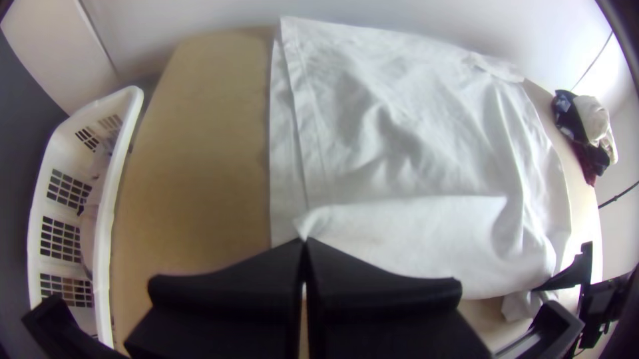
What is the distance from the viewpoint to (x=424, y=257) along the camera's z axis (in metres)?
0.207

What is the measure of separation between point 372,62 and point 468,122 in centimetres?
18.4

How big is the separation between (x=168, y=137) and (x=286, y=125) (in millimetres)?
164

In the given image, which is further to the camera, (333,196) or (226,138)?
(226,138)

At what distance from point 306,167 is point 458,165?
206mm

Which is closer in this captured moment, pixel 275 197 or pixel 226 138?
pixel 275 197

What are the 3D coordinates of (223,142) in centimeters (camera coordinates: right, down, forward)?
(-9.7, -5.1, 26.7)

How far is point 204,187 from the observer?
0.246 meters

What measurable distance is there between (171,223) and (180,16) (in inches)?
20.68

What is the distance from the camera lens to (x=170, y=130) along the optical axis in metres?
0.276

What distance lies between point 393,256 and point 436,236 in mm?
55

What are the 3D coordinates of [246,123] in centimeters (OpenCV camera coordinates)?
(-7.1, -7.6, 27.7)

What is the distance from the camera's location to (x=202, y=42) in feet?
1.154

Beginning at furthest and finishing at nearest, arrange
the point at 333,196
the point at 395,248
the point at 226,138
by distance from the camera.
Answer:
1. the point at 226,138
2. the point at 333,196
3. the point at 395,248

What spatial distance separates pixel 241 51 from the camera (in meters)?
0.333

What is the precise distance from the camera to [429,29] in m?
0.438

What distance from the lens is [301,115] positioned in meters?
0.280

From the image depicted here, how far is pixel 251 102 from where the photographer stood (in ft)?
0.949

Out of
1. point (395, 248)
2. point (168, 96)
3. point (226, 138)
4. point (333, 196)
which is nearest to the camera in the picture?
point (395, 248)

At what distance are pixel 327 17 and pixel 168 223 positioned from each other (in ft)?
1.780

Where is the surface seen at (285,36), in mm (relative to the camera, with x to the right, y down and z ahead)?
(-31, -261, 347)

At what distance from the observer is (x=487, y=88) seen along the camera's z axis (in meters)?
0.325

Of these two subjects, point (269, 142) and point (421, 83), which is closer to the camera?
point (269, 142)
